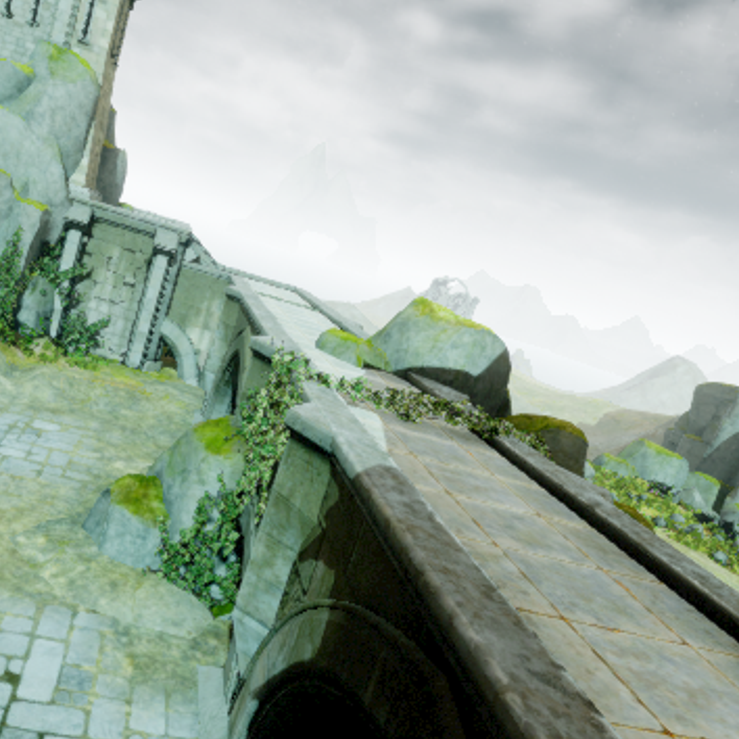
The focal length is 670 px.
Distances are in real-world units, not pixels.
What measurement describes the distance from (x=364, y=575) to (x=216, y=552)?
6.50 meters

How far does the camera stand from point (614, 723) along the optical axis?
4.75m

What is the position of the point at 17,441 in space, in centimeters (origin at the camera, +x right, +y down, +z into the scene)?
(-938, 191, 1661)

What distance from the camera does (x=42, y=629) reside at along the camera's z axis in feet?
33.9

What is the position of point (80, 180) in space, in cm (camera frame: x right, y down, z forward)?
(-1149, -748, 2490)

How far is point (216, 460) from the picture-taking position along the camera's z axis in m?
12.7

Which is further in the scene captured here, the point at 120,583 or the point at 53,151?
the point at 53,151

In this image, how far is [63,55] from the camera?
931 inches

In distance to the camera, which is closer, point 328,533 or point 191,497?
point 328,533

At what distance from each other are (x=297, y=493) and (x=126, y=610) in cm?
501

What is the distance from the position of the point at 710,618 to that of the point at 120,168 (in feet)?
94.9

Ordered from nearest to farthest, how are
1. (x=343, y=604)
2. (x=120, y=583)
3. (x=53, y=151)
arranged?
(x=343, y=604), (x=120, y=583), (x=53, y=151)

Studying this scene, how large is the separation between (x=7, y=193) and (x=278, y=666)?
20.9 meters

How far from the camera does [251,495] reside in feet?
39.6

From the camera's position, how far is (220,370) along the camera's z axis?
21.6 metres

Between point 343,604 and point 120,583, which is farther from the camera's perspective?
point 120,583

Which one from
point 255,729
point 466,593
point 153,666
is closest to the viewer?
point 466,593

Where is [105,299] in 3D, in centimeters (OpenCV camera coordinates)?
(-1089, -287, 2601)

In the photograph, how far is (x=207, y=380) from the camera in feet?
75.5

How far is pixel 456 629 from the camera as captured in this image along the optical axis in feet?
15.7

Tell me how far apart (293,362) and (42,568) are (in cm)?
611

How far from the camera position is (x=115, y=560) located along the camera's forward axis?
41.4ft

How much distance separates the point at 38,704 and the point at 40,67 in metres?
22.8
